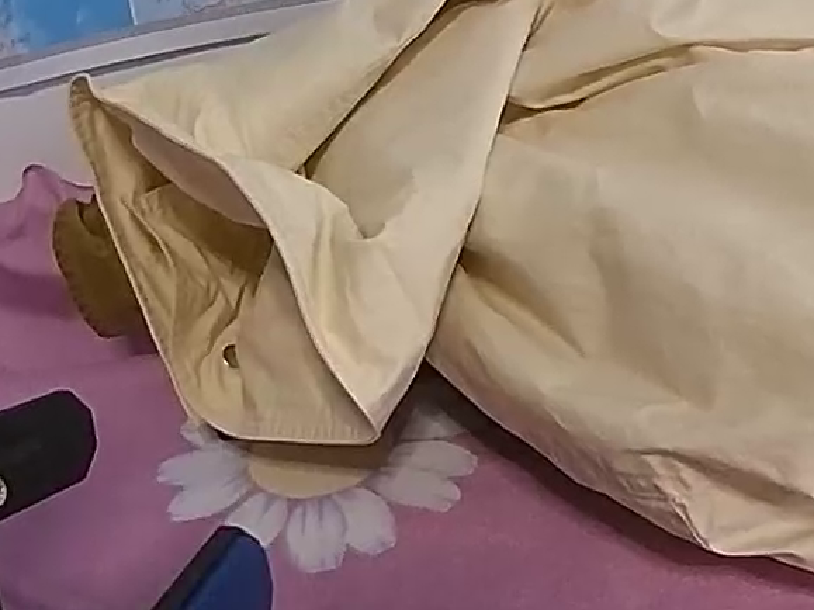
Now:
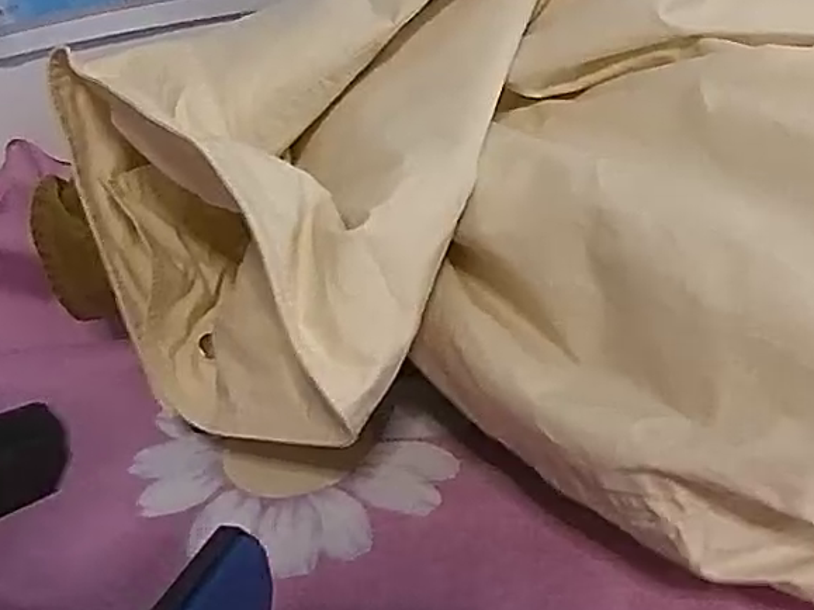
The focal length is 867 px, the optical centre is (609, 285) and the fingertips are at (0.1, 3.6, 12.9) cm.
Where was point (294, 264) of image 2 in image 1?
[315, 273]
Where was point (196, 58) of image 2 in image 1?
[210, 81]
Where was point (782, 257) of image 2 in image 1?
[774, 253]
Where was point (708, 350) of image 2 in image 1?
[706, 344]
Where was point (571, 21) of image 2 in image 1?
[568, 35]
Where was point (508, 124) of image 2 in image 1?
[511, 135]
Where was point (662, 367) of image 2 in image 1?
[664, 358]
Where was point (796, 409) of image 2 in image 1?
[790, 391]
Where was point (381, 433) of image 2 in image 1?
[401, 433]
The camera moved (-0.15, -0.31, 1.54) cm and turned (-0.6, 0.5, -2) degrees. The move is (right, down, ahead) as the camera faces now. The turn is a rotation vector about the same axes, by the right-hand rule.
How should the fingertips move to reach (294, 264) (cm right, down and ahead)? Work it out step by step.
Match in image 1: (315, 273)
Lens distortion: too large to triangulate
Depth ≈ 25.0 cm
Right of the camera ≈ -9.5 cm
Down from the camera ≈ -0.6 cm
From the fingertips = (right, down, depth) − fingertips = (-9.5, -0.6, 25.0) − (0.1, 3.6, 12.9) = (-9.6, -4.2, 12.1) cm
Between the fingers? no
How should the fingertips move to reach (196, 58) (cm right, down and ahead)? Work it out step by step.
Match in image 1: (210, 81)
Lens distortion: too large to triangulate
Depth ≈ 29.6 cm
Right of the camera ≈ -15.8 cm
Down from the camera ≈ -8.7 cm
From the fingertips = (right, down, depth) − fingertips = (-15.8, -8.7, 29.6) − (0.1, 3.6, 12.9) = (-15.9, -12.3, 16.7) cm
Between the fingers? no
